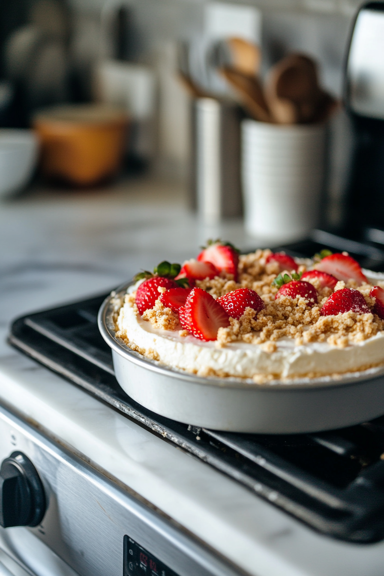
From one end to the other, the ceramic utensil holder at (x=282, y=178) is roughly 14.5 cm.
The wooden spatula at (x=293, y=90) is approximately 7.2 cm in width.
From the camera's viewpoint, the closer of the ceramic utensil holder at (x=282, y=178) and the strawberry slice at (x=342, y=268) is the strawberry slice.
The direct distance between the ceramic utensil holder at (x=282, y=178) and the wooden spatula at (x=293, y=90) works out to 10.8 cm.
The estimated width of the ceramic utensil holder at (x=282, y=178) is 10.1 cm.
